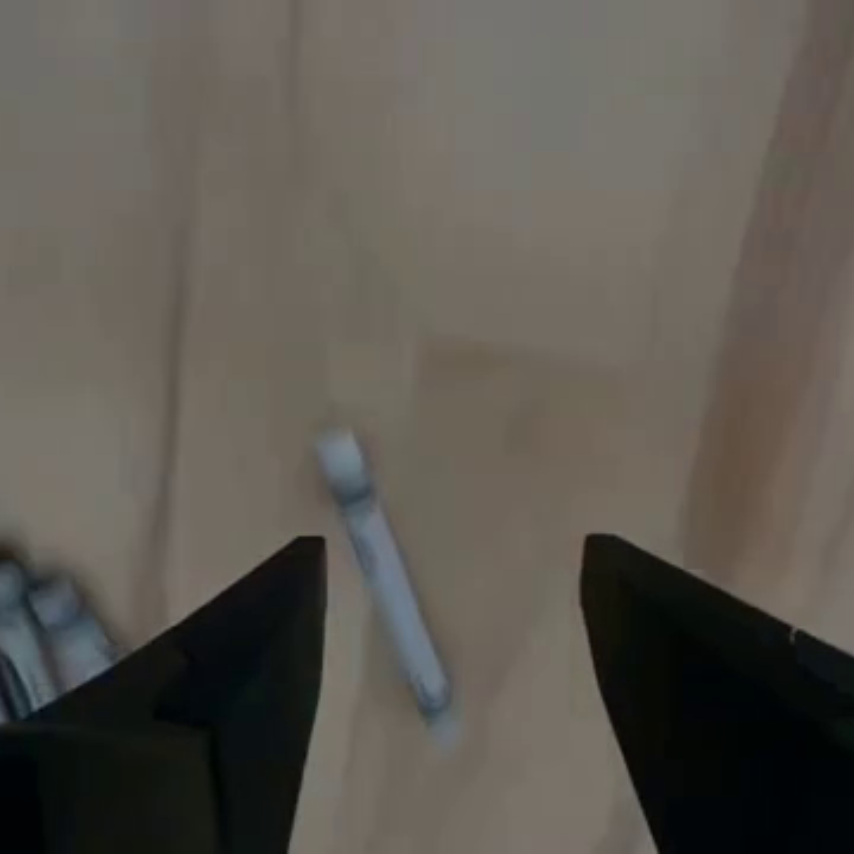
Along the gripper's pointing direction, the lone grey crayon at (385, 577) lies ahead of the fingertips by 2.2 inches.
The arm's lateral step to align the jaws with the lone grey crayon at (385, 577) is 0.4 inches left.
From the wrist cam's viewpoint, getting the tool on the lone grey crayon at (385, 577) means going down.
